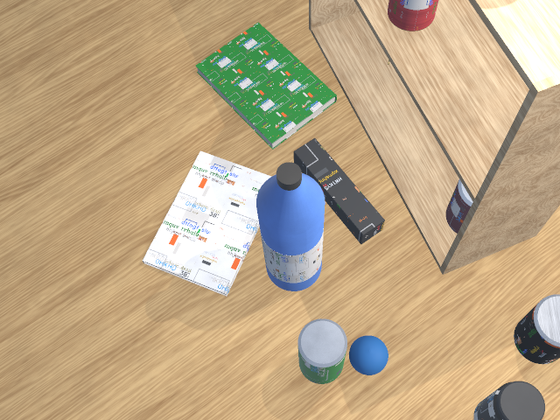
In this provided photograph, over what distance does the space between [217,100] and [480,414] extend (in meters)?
0.674

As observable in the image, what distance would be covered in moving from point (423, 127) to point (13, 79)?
2.432 ft

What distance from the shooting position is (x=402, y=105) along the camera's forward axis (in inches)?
47.71

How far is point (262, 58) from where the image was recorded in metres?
1.252

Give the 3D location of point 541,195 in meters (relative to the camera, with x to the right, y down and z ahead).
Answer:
(0.346, -0.019, 0.929)

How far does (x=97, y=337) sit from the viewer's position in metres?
1.071

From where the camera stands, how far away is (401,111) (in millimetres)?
1207

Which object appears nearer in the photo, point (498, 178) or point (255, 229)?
point (498, 178)

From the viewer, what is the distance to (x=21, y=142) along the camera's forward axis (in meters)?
1.221

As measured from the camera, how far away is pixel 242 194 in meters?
1.148

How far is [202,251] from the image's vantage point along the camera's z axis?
1.109 metres

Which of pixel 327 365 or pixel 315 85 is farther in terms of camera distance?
pixel 315 85

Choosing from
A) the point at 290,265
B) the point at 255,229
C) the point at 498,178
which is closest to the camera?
the point at 498,178

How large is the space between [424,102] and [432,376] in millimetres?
400

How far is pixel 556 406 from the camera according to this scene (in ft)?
3.293

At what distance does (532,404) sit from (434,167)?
1.409ft

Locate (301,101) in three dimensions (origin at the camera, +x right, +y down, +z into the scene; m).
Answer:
(0.037, -0.188, 1.211)
